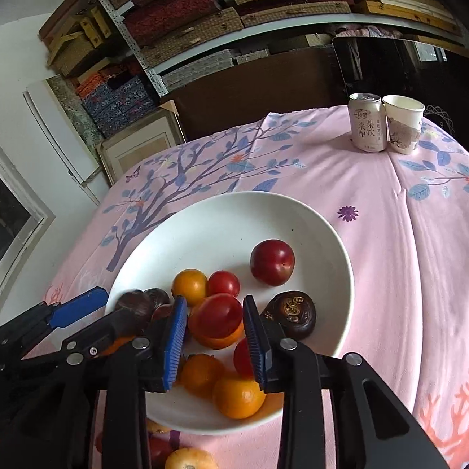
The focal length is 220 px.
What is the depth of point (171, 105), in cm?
99.5
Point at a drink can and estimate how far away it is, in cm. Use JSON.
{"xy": [367, 122], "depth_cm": 23.7}
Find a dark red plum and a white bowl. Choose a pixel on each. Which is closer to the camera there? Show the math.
Dark red plum: at (271, 262), depth ≈ 17.9 cm
White bowl: at (224, 224), depth ≈ 27.4 cm
Depths: 17.9 < 27.4
Answer: dark red plum
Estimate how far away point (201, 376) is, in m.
0.141
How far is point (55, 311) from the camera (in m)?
0.145
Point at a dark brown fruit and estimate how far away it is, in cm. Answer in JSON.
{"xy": [292, 313], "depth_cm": 15.5}
